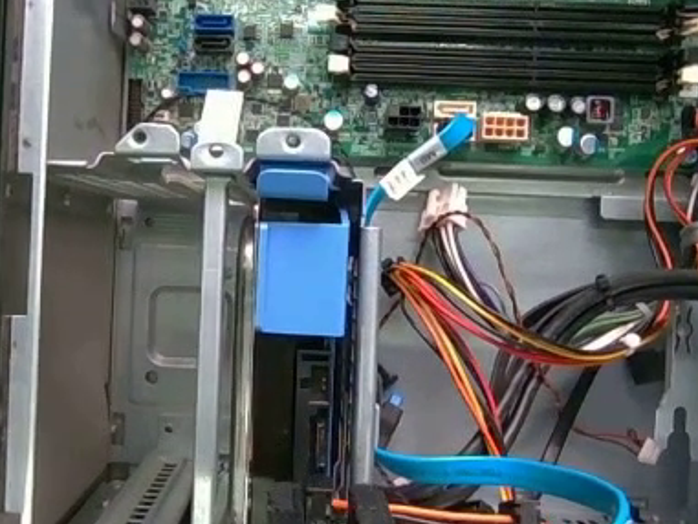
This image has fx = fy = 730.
quick check: the disk at column 297, row 284 or the spot at pixel column 464, row 43 closer to cam?
disk at column 297, row 284
What's the spatial distance between the disk at column 297, row 284 and the spot at pixel column 460, row 361 in millimetres?
108
Guess how far the spot at pixel column 286, row 2 is from the lens. [millimetres]
308
